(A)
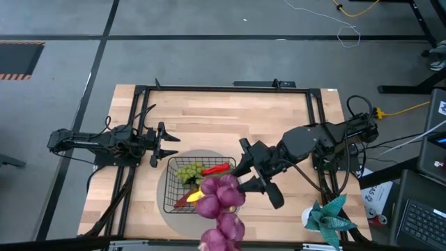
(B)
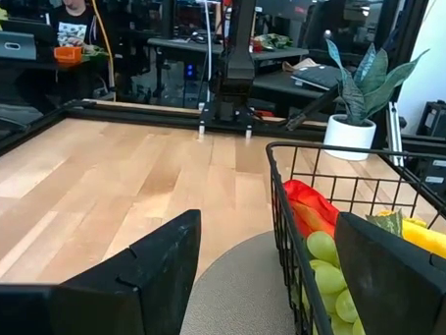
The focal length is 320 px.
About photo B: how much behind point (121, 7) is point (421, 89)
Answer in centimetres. Approximately 74.8 cm.
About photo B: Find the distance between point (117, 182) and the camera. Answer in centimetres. Depth: 56.7 cm.
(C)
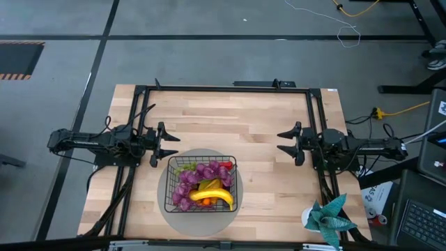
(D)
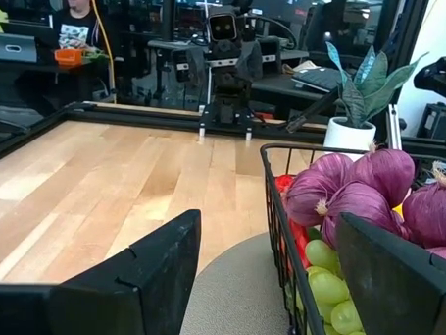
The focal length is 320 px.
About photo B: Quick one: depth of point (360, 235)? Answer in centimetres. Somewhere near 8.3 cm.
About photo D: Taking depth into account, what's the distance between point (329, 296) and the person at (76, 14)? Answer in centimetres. I get 295.2 cm.
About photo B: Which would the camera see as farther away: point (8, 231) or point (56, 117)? Looks like point (56, 117).
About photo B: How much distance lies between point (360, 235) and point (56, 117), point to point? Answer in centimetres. roughly 91.4 cm
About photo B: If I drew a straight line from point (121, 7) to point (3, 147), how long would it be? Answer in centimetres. The distance is about 283.7 cm.
